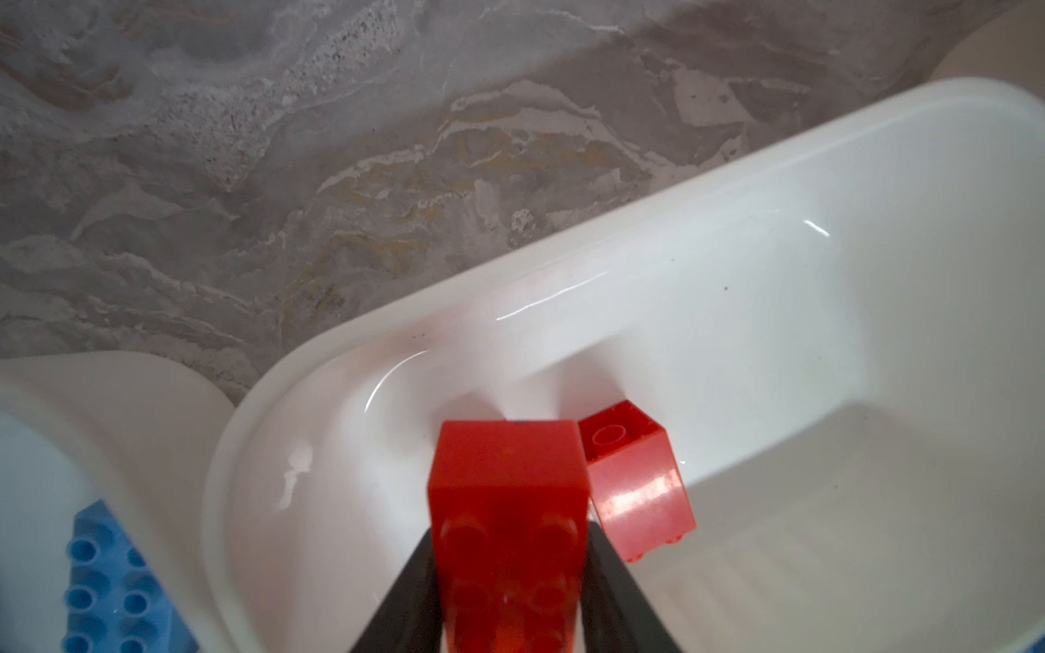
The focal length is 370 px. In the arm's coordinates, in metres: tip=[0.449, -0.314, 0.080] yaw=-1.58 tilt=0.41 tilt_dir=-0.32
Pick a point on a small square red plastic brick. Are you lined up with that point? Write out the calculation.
Small square red plastic brick: pixel (640, 497)
Where the gripper would land: (513, 541)
Error right in the image ≈ 0.047 m
Error up in the image ≈ -0.005 m, after correcting for the viewing angle (in raw pixels, the point is above the landing spot)
Image right, in the arm's axes = (cos(yaw), sin(yaw)) = (cos(-1.58), sin(-1.58)) = (-0.009, -1.000)
Image up, in the arm's axes = (-sin(yaw), cos(yaw)) = (1.000, -0.009)
Move = error right × image right + error up × image up = 0.047 × (-0.009, -1.000) + (-0.005) × (1.000, -0.009) = (-0.005, -0.047) m
New position = tip + move = (0.449, -0.314) + (-0.005, -0.047) = (0.444, -0.361) m
Length of the move = √((-0.005)² + (-0.047)²) = 0.047 m
Lined up (within 0.02 m)? 0.047 ≥ 0.02, so no
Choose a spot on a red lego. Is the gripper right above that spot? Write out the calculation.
Red lego: pixel (509, 491)
Where the gripper would land: (513, 541)
Error right in the image ≈ -0.003 m
Error up in the image ≈ 0.024 m
Image right, in the arm's axes = (cos(yaw), sin(yaw)) = (cos(-1.58), sin(-1.58)) = (-0.009, -1.000)
Image up, in the arm's axes = (-sin(yaw), cos(yaw)) = (1.000, -0.009)
Move = error right × image right + error up × image up = -0.003 × (-0.009, -1.000) + 0.024 × (1.000, -0.009) = (0.024, 0.003) m
New position = tip + move = (0.449, -0.314) + (0.024, 0.003) = (0.473, -0.311) m
Length of the move = √(0.024² + 0.003²) = 0.024 m
Lined up (within 0.02 m)? 0.024 ≥ 0.02, so no
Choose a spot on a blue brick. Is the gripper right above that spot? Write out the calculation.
Blue brick: pixel (125, 617)
Where the gripper would land: (513, 541)
Error right in the image ≈ -0.125 m
Error up in the image ≈ -0.039 m
Image right, in the arm's axes = (cos(yaw), sin(yaw)) = (cos(-1.58), sin(-1.58)) = (-0.009, -1.000)
Image up, in the arm's axes = (-sin(yaw), cos(yaw)) = (1.000, -0.009)
Move = error right × image right + error up × image up = -0.125 × (-0.009, -1.000) + (-0.039) × (1.000, -0.009) = (-0.038, 0.125) m
New position = tip + move = (0.449, -0.314) + (-0.038, 0.125) = (0.411, -0.189) m
Length of the move = √((-0.038)² + 0.125²) = 0.131 m
Lined up (within 0.02 m)? 0.131 ≥ 0.02, so no
